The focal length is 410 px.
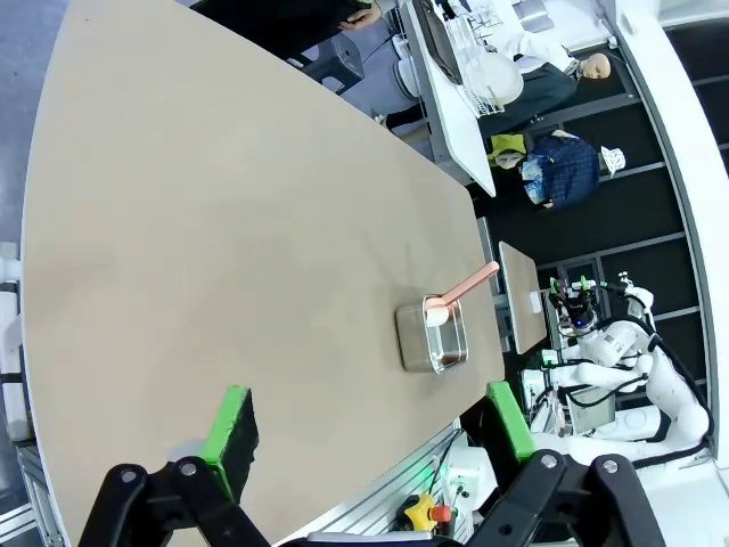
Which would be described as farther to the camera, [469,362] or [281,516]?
[469,362]

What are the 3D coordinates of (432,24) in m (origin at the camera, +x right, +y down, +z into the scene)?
(0.273, -1.017, 1.417)

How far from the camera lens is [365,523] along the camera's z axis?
0.70 m

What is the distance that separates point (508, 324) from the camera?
7.085ft

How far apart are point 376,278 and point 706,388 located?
14.319ft

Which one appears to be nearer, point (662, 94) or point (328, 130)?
point (328, 130)

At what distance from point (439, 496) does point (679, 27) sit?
4.94m

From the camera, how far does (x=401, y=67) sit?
9.878 feet

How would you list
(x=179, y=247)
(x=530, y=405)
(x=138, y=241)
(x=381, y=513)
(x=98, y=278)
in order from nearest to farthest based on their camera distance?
1. (x=98, y=278)
2. (x=138, y=241)
3. (x=179, y=247)
4. (x=381, y=513)
5. (x=530, y=405)

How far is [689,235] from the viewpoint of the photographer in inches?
123.73

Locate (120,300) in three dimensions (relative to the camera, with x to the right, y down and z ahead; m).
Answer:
(-0.189, 0.016, 0.282)

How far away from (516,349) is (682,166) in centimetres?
290.7

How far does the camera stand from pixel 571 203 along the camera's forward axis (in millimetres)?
2968

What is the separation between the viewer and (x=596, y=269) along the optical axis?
3.92m

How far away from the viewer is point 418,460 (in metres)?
0.93

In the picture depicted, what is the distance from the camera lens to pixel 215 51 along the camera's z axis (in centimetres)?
41.8

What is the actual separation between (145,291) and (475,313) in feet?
2.87

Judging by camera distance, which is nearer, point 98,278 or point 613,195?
point 98,278

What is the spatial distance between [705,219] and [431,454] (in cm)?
374.6

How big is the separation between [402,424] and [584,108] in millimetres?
4454

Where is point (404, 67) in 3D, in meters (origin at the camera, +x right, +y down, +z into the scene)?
(0.334, -1.719, 3.047)

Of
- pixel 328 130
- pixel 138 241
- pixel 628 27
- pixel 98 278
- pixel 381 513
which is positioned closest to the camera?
pixel 98 278

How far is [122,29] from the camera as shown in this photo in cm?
30.6
